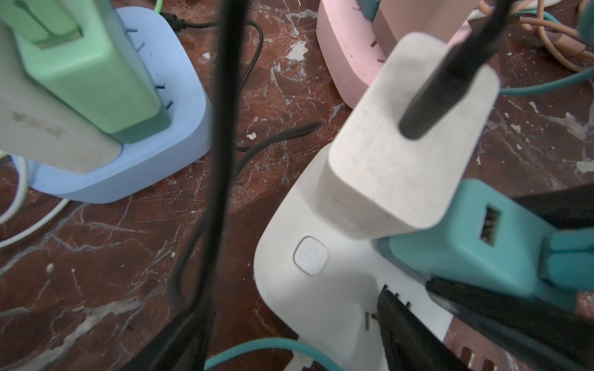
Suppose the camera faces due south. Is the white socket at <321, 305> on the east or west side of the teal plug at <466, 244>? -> East
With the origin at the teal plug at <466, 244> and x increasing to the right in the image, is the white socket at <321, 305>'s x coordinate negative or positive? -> Negative
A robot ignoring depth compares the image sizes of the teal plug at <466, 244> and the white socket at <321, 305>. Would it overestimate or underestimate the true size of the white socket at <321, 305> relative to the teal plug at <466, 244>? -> Underestimate
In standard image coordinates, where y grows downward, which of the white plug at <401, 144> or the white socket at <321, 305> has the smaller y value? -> The white plug
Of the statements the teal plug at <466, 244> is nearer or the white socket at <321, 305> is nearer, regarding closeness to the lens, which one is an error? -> The white socket is nearer
